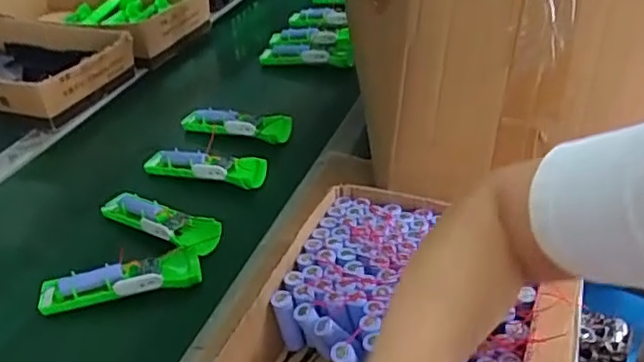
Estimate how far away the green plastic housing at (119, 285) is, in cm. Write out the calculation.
Endpoints: (38, 298), (200, 264)
Real span ≈ 17.2 cm
Span in pixels = sqrt((200 - 38)^2 + (298 - 264)^2) = 166 px
Focal length ≈ 640 px
Distance = focal length * real span / span in pixels = 640 * 17.2 / 166 = 66.3 cm
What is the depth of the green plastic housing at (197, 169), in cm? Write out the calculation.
Endpoints: (144, 162), (266, 175)
Real span ≈ 16.0 cm
Span in pixels = sqrt((266 - 144)^2 + (175 - 162)^2) = 123 px
Distance = focal length * real span / span in pixels = 640 * 16.0 / 123 = 83.3 cm
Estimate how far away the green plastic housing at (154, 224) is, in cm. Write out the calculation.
Endpoints: (111, 199), (219, 242)
Real span ≈ 13.5 cm
Span in pixels = sqrt((219 - 111)^2 + (242 - 199)^2) = 116 px
Distance = focal length * real span / span in pixels = 640 * 13.5 / 116 = 74.5 cm
